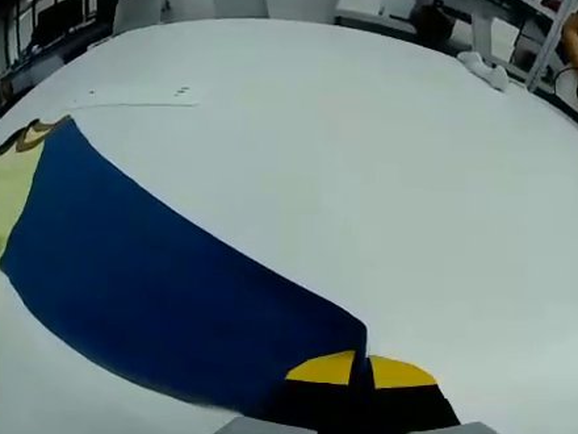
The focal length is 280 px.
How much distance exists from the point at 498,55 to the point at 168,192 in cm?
215.7

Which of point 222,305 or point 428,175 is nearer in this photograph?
point 222,305

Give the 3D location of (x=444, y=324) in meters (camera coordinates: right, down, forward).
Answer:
(0.080, 0.057, 0.121)

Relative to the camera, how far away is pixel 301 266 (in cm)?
14.6

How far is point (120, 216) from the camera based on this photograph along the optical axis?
0.166 metres

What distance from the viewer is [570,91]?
48.7 centimetres

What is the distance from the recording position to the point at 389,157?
0.217 meters

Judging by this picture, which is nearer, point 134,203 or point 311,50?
point 134,203

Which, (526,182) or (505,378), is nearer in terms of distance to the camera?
(505,378)

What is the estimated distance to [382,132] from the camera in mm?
244

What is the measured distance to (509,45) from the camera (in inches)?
47.17

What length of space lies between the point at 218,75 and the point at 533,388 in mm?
440

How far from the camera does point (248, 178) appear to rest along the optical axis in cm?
19.2

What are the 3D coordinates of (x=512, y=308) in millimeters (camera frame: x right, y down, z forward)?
(135, 57, 123)

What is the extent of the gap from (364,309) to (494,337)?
0.261ft

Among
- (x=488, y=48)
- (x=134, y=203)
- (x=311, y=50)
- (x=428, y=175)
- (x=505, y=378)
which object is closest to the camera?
(x=505, y=378)

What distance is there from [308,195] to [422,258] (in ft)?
0.273

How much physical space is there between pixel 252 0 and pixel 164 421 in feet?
6.957

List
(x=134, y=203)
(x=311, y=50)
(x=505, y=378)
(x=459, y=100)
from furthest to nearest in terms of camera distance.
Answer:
(x=311, y=50) → (x=459, y=100) → (x=134, y=203) → (x=505, y=378)

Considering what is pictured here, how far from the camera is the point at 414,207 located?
0.585 feet

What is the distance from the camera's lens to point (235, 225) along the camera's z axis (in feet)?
0.536

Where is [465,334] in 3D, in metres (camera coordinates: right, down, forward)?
(0.091, 0.064, 0.116)

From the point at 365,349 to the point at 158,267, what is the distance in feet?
0.372
